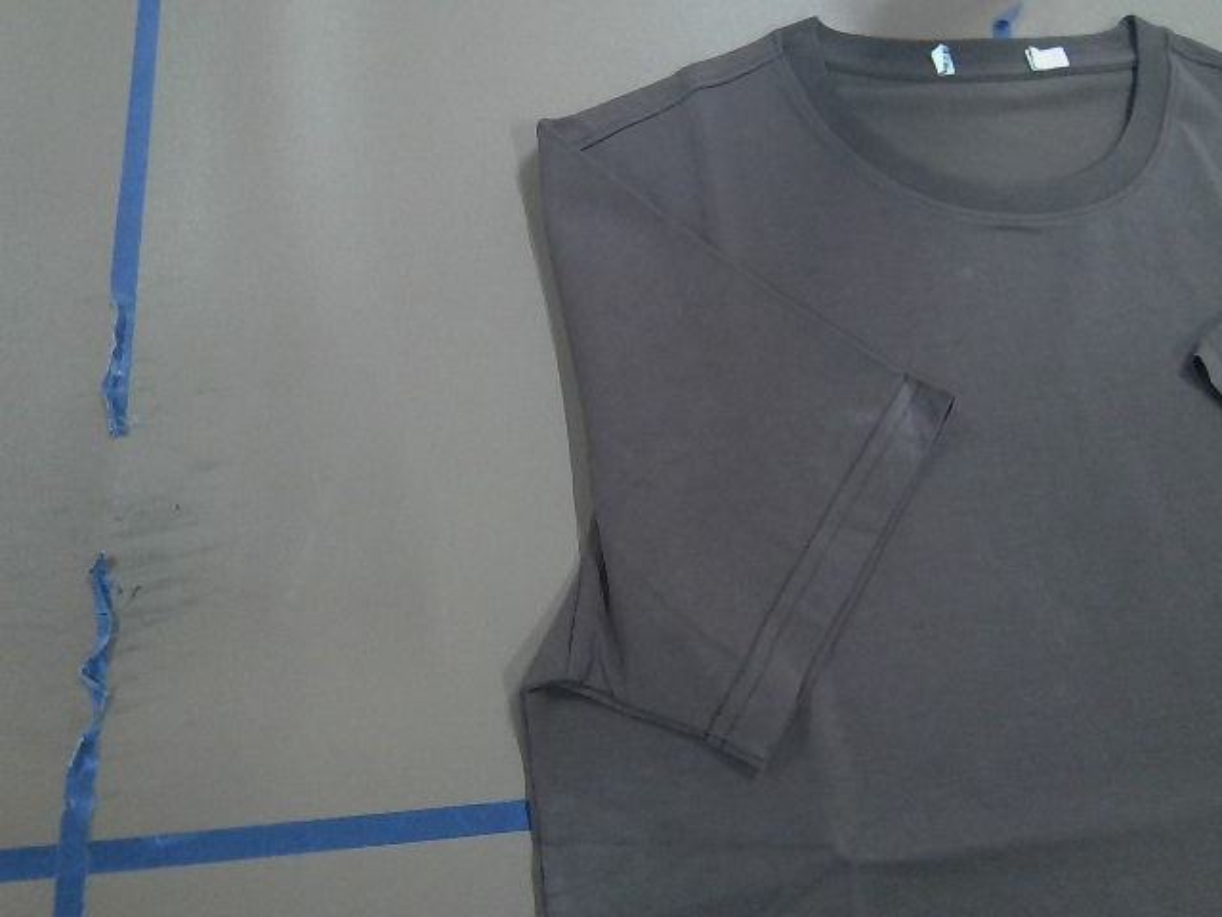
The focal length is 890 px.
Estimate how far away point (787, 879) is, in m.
0.304
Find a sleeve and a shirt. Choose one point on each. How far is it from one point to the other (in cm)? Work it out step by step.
Sleeve: pixel (760, 444), depth ≈ 35.4 cm
Shirt: pixel (881, 654), depth ≈ 33.1 cm
Offset in the image plane ≈ 8.9 cm
Depth offset = 35.4 - 33.1 = 2.3 cm
Straight-line distance = sqrt(offset in the image plane^2 + depth offset^2) = sqrt(8.9^2 + 2.3^2) = 9.2 cm
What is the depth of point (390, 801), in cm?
29.9
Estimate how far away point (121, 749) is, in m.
0.294
